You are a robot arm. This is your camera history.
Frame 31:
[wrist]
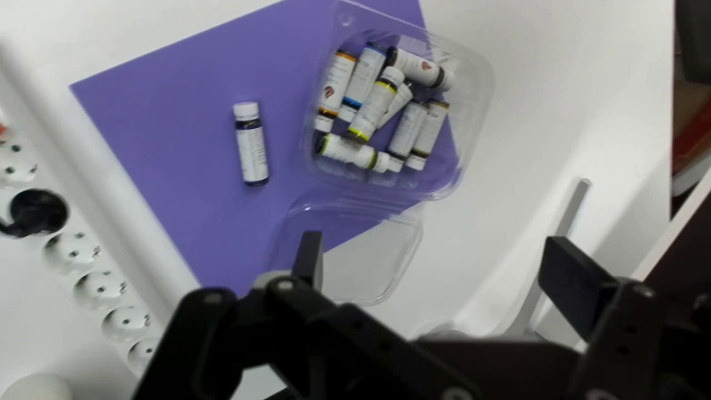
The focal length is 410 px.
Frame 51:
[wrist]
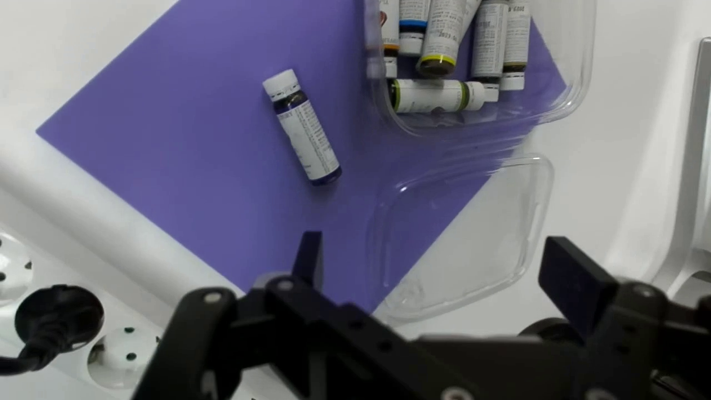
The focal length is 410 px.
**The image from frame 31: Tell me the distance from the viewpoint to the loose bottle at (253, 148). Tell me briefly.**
About 382 mm.

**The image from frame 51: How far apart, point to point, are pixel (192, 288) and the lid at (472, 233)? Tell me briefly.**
Straight line: 240 mm.

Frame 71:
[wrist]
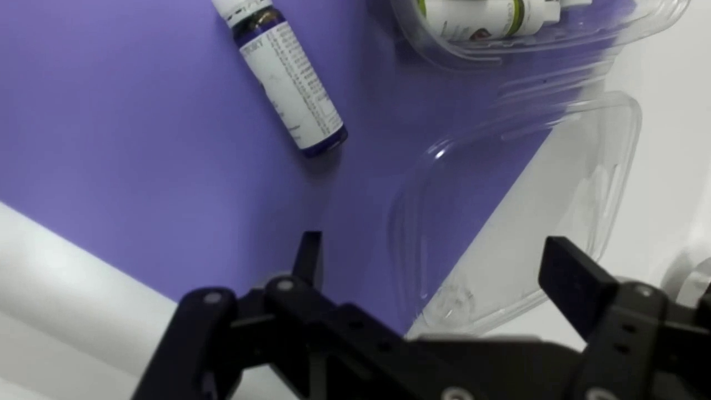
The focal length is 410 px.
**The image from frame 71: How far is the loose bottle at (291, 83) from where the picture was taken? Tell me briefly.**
171 mm.

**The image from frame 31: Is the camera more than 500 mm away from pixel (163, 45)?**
No.

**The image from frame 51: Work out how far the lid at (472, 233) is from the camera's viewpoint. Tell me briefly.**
373 mm, roughly.

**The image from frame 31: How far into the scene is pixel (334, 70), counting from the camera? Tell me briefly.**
Its depth is about 387 mm.

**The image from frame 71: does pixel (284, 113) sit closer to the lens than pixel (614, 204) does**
Yes.

